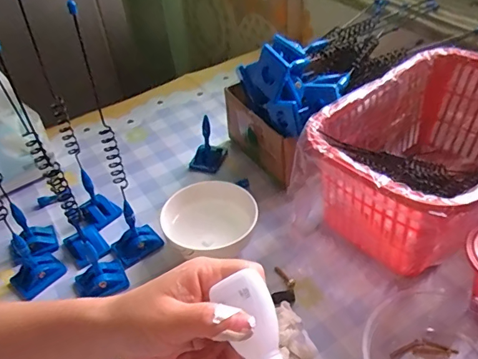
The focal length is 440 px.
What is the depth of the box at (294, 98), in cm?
48.5
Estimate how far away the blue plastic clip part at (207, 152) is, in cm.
51.7
